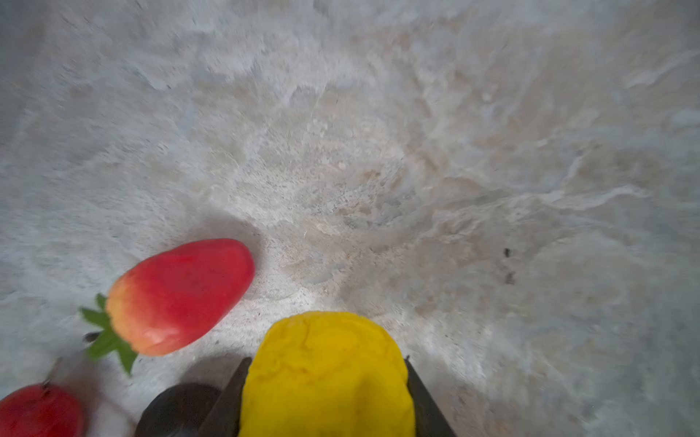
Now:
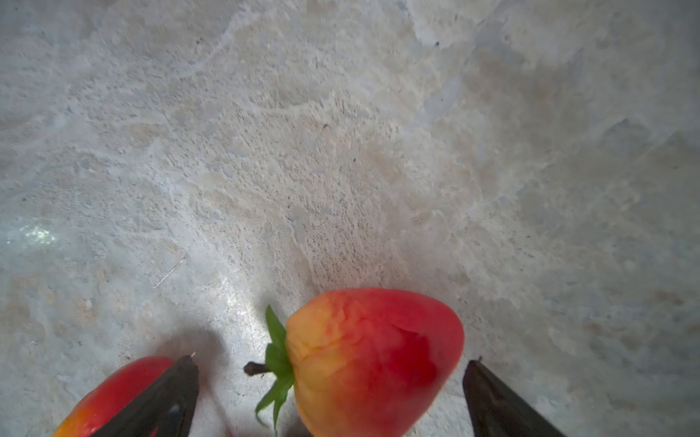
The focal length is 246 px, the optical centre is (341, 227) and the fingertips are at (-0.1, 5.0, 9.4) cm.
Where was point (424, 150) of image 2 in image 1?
[189, 152]
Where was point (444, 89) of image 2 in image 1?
[184, 110]
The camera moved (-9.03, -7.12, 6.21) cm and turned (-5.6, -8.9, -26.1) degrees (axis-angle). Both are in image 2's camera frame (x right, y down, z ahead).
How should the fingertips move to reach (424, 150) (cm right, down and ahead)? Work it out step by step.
Same point in image 1: (189, 152)
Lens distortion: small
Without the rotation = (189, 152) rotated by (5.6, 8.9, 26.1) degrees = (282, 81)
Parallax in x = 282 - 424 = -142 px
Pixels from centre = 282 - 341 = -59 px
Depth = (focal length * move right - pixels from centre * move ahead) / parallax = (246 * (-9.03) - (-59) * 6.21) / (-142) = (-2221.38 - (-366.39)) / (-142) = -1854.99 / (-142) = 13.1 cm
Right of the camera ~ 4.4 cm
Down from the camera ~ -3.8 cm
From the fingertips = (right, down, depth) - fingertips = (4.4, -3.8, 13.1) - (-0.1, 5.0, 9.4) = (4.5, -8.8, 3.7) cm
If I closed now, would that point be between the fingertips? no
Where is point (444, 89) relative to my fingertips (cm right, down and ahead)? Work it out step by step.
Same point in image 1: (184, 110)
Lens distortion: small
Without the rotation = (184, 110) rotated by (5.6, 8.9, 26.1) degrees = (294, 39)
Parallax in x = 294 - 444 = -150 px
Pixels from centre = 294 - 341 = -47 px
Depth = (focal length * move right - pixels from centre * move ahead) / parallax = (246 * (-9.03) - (-47) * 6.21) / (-150) = (-2221.38 - (-291.87)) / (-150) = -1929.51 / (-150) = 12.9 cm
Right of the camera ~ 5.4 cm
Down from the camera ~ -6.8 cm
From the fingertips = (right, down, depth) - fingertips = (5.4, -6.8, 12.9) - (-0.1, 5.0, 9.4) = (5.5, -11.8, 3.5) cm
If I closed now, would that point be between the fingertips? no
